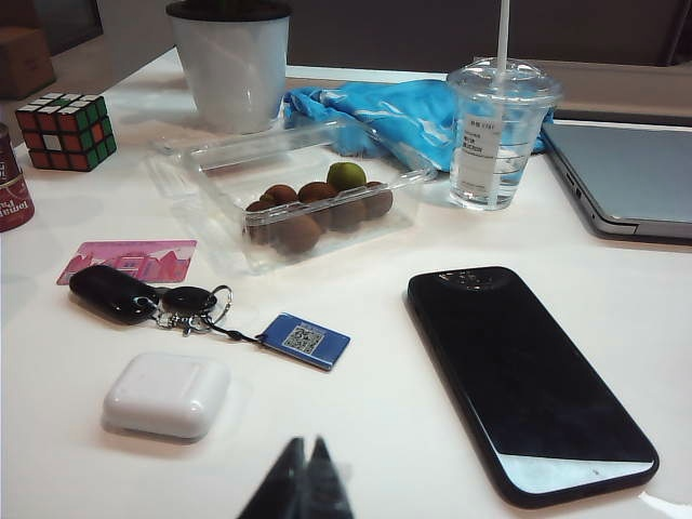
Which way should the camera pan to bring the black phone at 530,384 to the middle of the frame: right or left?
right
To centre the black phone at 530,384, which direction would be counterproductive to pan, right or left?
left
